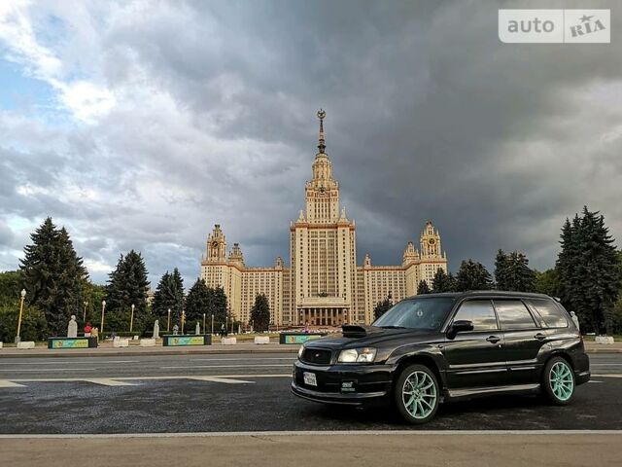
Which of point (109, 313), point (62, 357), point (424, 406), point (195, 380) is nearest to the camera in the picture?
point (424, 406)

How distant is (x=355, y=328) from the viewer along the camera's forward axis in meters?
7.13

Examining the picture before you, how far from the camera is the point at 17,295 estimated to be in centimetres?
6838

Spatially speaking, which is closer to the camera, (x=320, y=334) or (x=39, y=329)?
(x=320, y=334)

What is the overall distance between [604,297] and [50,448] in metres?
56.8

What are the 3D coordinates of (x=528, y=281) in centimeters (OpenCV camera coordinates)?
(2756, 610, 6147)

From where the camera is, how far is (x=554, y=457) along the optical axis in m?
4.84

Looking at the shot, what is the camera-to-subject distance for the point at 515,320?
7754 mm

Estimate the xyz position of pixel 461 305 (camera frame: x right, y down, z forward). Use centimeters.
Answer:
(228, 108, 735)

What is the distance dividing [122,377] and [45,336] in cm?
4080

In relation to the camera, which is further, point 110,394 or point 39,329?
point 39,329

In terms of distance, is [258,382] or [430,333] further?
[258,382]

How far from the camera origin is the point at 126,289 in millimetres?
69375

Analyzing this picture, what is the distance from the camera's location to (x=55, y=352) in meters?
24.6

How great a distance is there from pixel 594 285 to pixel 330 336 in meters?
52.5

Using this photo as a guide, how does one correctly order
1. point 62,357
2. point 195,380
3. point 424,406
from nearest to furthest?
point 424,406 < point 195,380 < point 62,357

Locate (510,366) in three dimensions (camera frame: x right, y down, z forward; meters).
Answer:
(3.03, 2.01, 7.35)

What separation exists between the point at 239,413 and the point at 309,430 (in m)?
1.62

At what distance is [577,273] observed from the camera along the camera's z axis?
5275cm

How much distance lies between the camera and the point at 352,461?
471 cm

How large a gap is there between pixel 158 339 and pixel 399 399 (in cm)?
4573

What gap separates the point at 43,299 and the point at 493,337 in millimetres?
55479

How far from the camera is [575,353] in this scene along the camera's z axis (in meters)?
8.06
